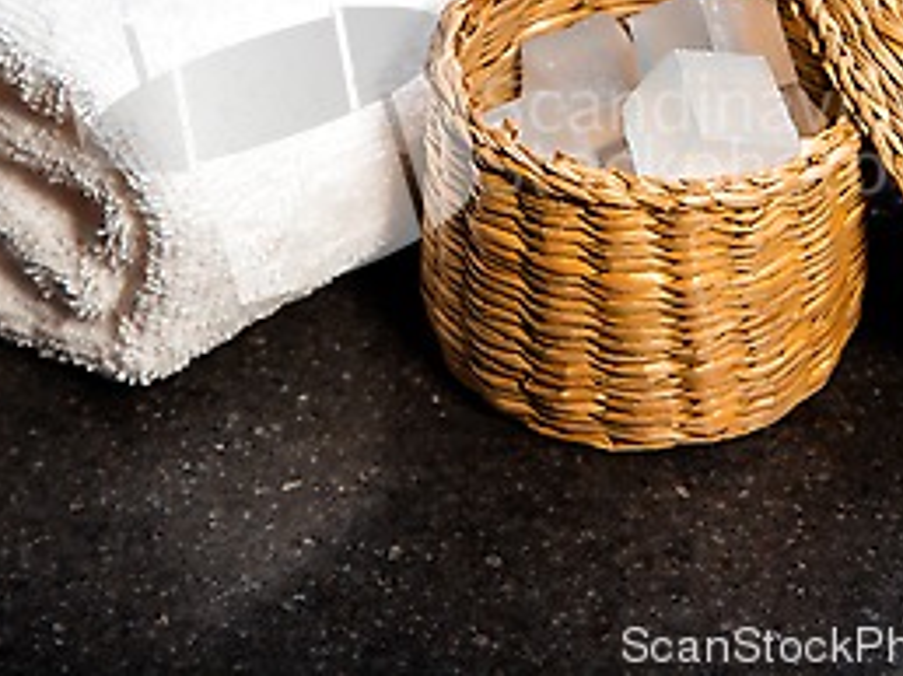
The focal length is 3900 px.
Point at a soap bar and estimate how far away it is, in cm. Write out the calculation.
Pixel: (708, 117)
Opposite edges: (624, 120), (789, 113)
Apparent size = √((789 − 624)² + (120 − 113)²) = 165 px
Actual size ≈ 3.8 cm
Distance from the camera = focal length × actual size / apparent size = 3900 × 3.8 / 165 = 89.8 cm
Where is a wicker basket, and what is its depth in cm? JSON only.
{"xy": [775, 239], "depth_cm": 88.8}
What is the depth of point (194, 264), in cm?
91.7
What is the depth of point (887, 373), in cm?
95.6
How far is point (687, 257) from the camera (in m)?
0.88
